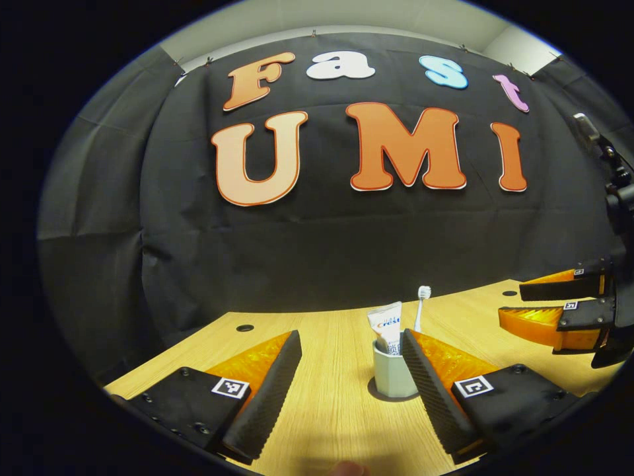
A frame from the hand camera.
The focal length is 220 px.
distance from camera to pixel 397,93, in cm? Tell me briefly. About 49.0 centimetres.
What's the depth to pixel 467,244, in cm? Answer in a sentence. It's roughly 58.0 centimetres from the lens.
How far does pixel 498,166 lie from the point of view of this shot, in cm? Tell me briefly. Around 51.1 centimetres.
